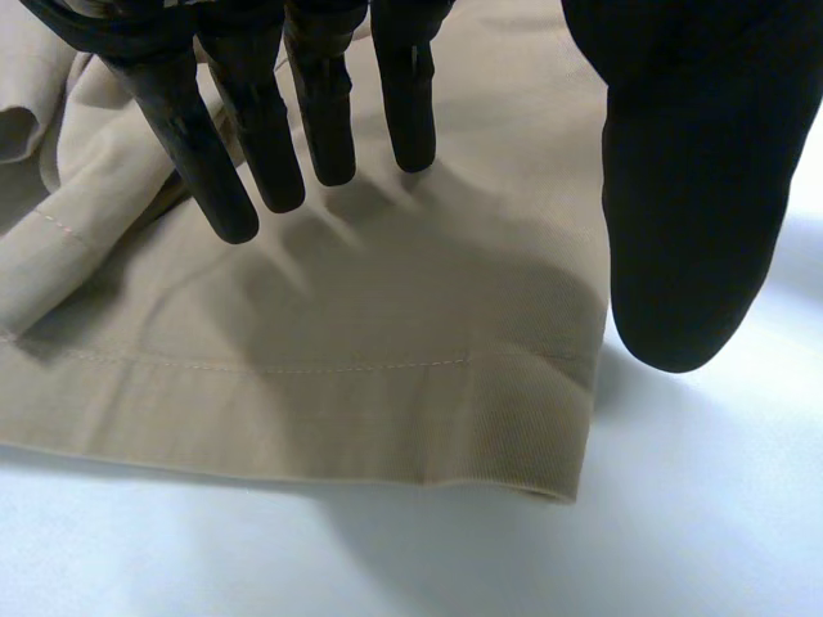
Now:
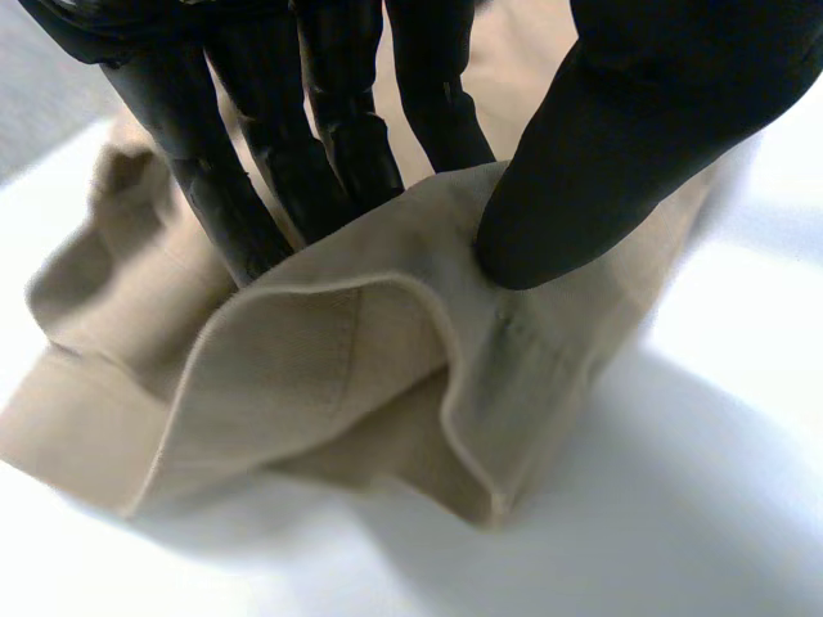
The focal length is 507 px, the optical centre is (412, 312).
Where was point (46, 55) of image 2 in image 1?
out of view
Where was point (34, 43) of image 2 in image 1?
out of view
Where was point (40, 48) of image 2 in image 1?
out of view
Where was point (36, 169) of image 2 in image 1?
out of view
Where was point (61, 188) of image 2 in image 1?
out of view
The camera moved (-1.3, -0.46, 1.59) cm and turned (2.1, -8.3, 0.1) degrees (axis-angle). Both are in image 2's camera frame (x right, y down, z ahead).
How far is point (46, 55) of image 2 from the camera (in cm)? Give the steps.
Match in image 1: out of view, so can't triangulate
Depth ~ 64.3 cm
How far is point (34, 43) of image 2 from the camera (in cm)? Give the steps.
Match in image 1: out of view, so can't triangulate
Depth ~ 63.1 cm
